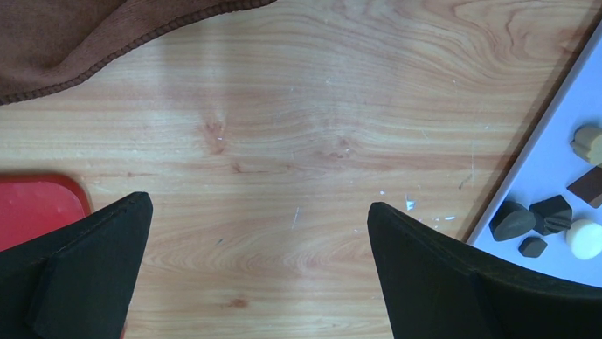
What is the remaining forward travel for the fingers to reach the brown cloth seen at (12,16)?
=> 11.2cm along the approach axis.
so is the brown cloth left of the tool tip or what
=> Yes.
